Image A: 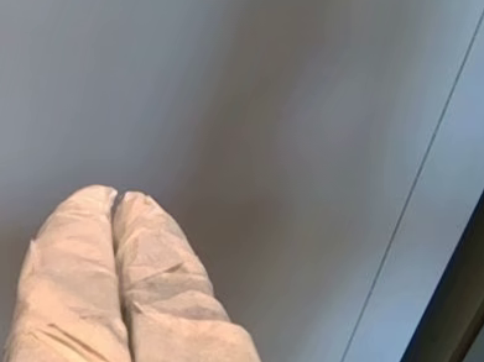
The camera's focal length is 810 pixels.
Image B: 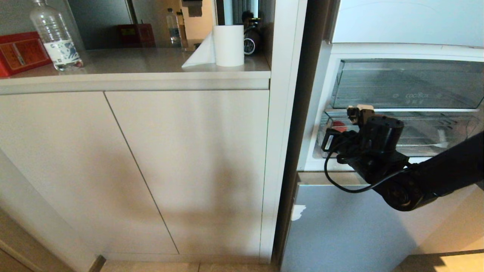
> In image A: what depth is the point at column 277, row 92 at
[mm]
Around 646mm
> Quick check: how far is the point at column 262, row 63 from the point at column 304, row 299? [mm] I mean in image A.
Around 282mm
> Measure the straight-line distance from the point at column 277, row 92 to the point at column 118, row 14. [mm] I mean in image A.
Around 144mm
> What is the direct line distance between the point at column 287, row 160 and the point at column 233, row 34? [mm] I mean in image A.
Around 134mm
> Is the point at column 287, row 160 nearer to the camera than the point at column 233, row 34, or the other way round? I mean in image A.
The point at column 233, row 34
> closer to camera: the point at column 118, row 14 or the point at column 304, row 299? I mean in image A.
The point at column 118, row 14
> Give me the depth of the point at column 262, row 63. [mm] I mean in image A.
Around 625mm
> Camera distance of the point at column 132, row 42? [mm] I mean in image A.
Around 582mm
